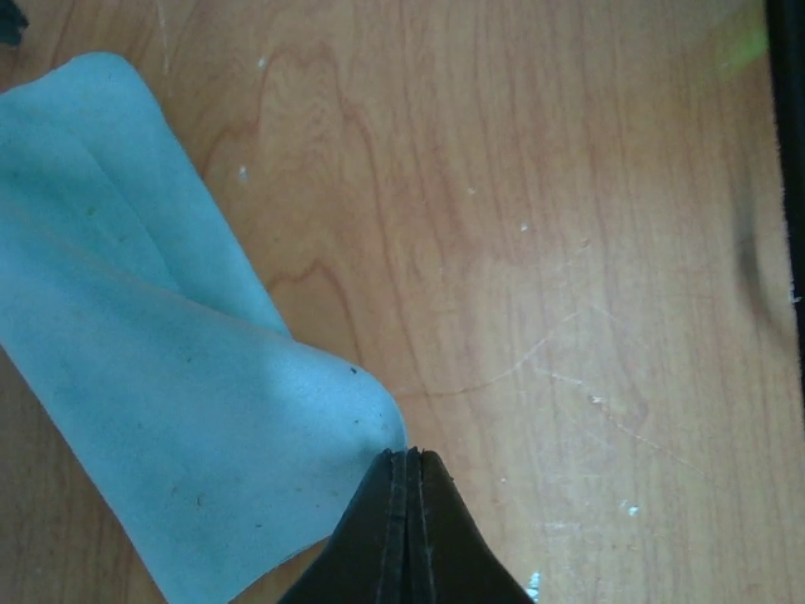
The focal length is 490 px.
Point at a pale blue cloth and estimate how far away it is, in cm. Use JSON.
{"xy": [228, 439], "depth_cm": 11.6}
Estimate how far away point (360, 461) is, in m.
0.12
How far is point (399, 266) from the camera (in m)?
0.13
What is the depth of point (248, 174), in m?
0.13
